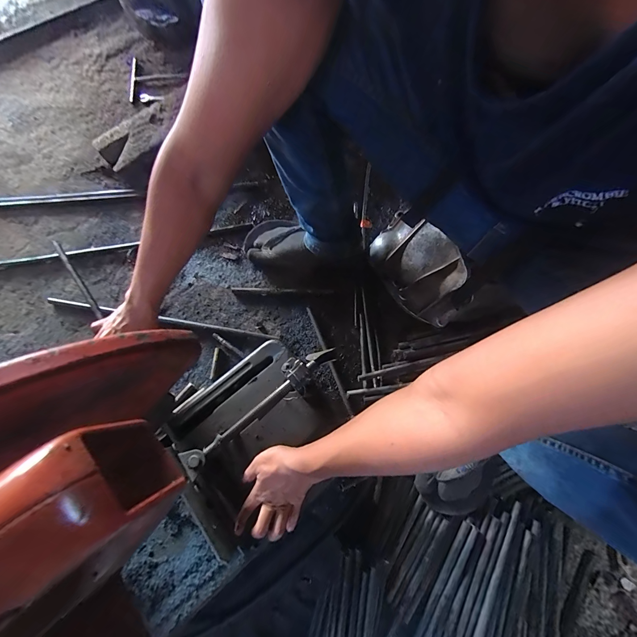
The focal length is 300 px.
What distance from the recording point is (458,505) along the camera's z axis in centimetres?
49.6

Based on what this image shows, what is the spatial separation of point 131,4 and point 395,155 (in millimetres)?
897

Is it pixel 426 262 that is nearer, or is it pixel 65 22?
pixel 426 262

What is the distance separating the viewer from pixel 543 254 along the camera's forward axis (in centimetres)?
32.6

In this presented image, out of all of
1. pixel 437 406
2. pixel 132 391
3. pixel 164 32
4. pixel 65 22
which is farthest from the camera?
pixel 65 22

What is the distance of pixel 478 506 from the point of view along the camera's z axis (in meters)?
0.49

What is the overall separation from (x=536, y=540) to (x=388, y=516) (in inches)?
9.46

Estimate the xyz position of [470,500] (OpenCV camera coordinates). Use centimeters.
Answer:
(25.6, 30.6, 49.6)

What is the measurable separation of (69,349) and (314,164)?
357mm

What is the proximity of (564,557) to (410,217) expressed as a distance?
621mm

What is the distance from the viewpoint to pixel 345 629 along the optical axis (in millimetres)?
441

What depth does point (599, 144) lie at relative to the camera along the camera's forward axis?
0.556 feet

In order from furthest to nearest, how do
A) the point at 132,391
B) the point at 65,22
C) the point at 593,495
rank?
the point at 65,22
the point at 593,495
the point at 132,391

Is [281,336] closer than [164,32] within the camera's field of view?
Yes

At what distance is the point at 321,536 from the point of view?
1.661 feet

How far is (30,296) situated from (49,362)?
26.34 inches

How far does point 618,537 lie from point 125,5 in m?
1.37

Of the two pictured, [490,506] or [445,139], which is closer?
[445,139]

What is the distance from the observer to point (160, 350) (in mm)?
216

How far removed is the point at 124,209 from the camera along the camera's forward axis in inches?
26.95

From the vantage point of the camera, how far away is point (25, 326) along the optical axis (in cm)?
61.1

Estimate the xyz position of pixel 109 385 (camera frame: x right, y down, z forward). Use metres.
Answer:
(-0.138, 0.044, 0.195)

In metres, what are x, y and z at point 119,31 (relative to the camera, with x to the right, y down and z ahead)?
(-0.587, -0.848, 0.872)
